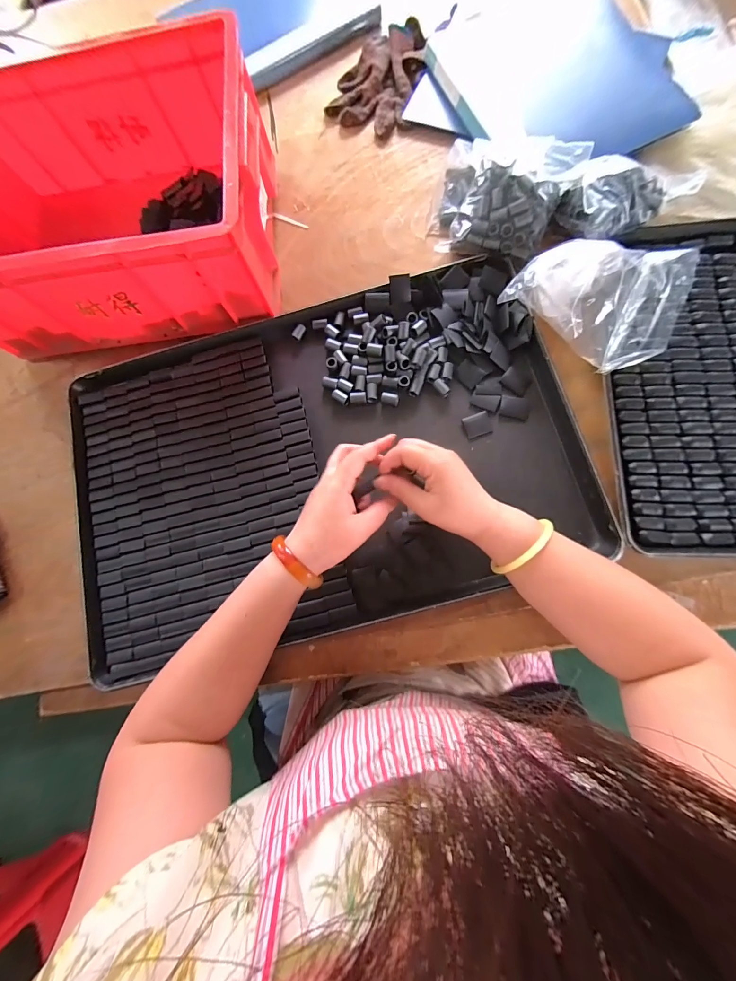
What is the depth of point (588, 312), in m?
0.359
